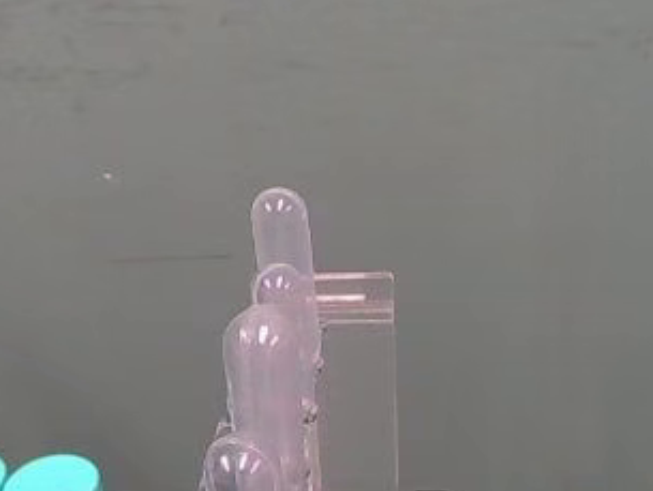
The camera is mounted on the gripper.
Operator: Based on this photo, what's the distance between the surface at [564, 129] and the surface at [43, 466] (metres)?
Robot: Roughly 0.551 metres
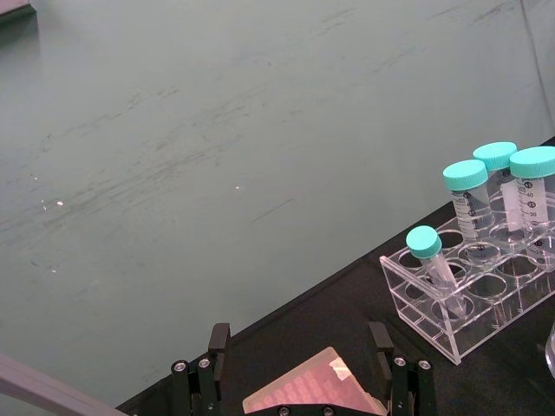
Operator: Based on this photo, what's the distance between the surface at [410, 341] and the surface at [220, 47] (metres)?
Robot: Roughly 0.606 metres
